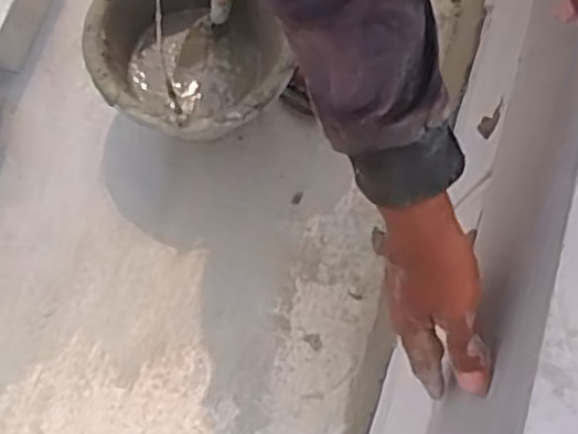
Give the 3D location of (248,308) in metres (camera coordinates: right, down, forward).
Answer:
(-0.051, 0.114, 0.881)

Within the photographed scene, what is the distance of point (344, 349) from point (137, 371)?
25.5cm

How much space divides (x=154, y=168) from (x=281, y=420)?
14.12 inches

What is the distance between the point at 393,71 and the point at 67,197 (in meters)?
0.631

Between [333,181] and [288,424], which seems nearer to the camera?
[288,424]

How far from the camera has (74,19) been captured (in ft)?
3.211

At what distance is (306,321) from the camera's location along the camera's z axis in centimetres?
88.1

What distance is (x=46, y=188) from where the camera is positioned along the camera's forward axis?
35.72 inches

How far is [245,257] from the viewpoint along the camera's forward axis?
901 mm

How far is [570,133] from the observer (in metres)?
0.455

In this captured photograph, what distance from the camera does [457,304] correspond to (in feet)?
1.453

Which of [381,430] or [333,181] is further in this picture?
[333,181]

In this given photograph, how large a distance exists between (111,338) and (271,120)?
14.00 inches

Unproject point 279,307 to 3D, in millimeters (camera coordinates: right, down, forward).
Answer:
(-12, 113, 883)

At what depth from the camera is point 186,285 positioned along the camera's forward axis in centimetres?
88.5

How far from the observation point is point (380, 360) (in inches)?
34.47

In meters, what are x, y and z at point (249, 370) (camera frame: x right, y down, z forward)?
(-0.048, 0.185, 0.857)

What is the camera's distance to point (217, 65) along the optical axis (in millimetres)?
909

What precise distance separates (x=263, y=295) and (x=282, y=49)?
0.999 feet

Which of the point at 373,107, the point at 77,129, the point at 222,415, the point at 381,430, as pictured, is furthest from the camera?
the point at 77,129

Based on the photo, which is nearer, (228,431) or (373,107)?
(373,107)

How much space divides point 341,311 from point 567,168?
48.6 centimetres

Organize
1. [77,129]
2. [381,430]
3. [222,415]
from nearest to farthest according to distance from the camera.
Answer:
[381,430] → [222,415] → [77,129]
